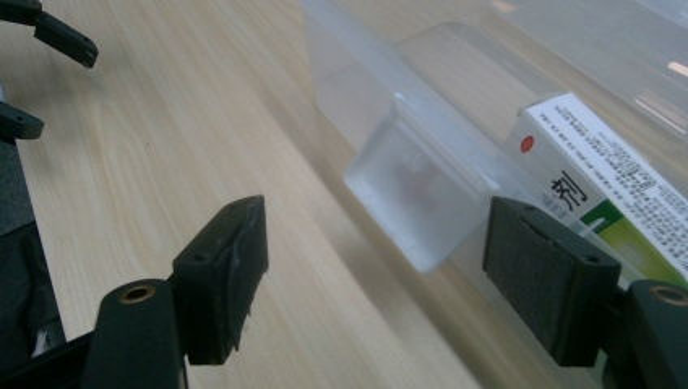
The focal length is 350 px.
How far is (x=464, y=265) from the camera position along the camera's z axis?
21.4 centimetres

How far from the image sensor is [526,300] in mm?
83

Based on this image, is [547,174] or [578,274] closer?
[578,274]

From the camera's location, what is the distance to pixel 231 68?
31.0cm

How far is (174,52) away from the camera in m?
0.32

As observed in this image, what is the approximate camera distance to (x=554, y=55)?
0.32 meters

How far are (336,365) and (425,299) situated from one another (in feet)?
0.21

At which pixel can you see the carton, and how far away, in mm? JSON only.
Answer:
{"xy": [599, 177], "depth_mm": 137}

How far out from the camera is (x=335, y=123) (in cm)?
27.3

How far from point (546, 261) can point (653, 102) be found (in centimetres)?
31.1

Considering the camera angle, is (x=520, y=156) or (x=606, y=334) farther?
(x=520, y=156)

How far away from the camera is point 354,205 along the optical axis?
0.796ft

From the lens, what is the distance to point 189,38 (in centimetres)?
33.1

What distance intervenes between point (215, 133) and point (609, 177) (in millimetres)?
249

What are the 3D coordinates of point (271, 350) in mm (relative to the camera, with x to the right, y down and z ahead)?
(-40, 88, 197)

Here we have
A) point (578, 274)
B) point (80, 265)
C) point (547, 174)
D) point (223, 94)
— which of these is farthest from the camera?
point (223, 94)

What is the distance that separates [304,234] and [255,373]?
8.5cm

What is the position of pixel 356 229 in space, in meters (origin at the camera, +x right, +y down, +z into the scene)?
(0.008, 0.023, 0.233)
